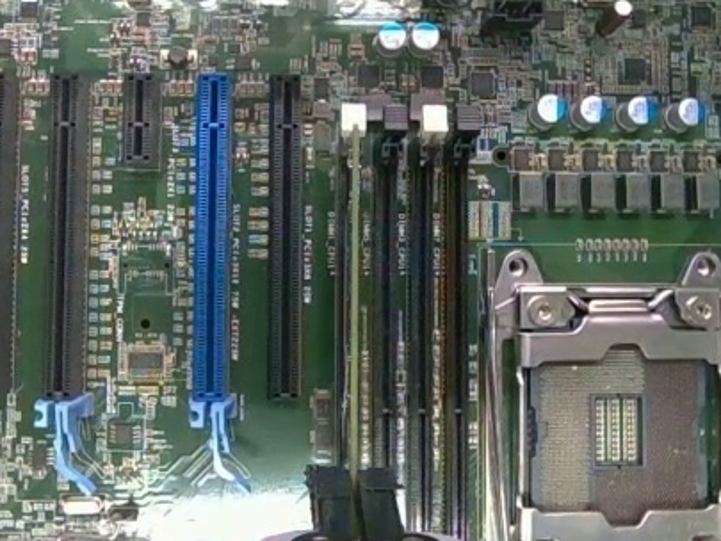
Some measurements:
Question: how far away is the surface at (451, 36) from the camera in this shot
A rough figure will do.
Answer: around 21 centimetres

Question: Guess how far the surface at (372, 344) is from the lens. A rough figure will do.
Answer: around 20 centimetres

Question: Where along the depth axis is the surface at (622, 127), counting from the camera? A rough figure will do.
Answer: around 21 centimetres

Question: Where along the depth axis is the surface at (385, 298), counting from the camera? A rough figure will do.
Answer: around 20 centimetres

Question: What is the true 3D distance from the surface at (372, 344) to the surface at (622, 127)? A rough figure will do.
Answer: around 10 centimetres

Question: Depth reading at the surface at (616, 0)? A rough figure will do.
Answer: around 20 centimetres

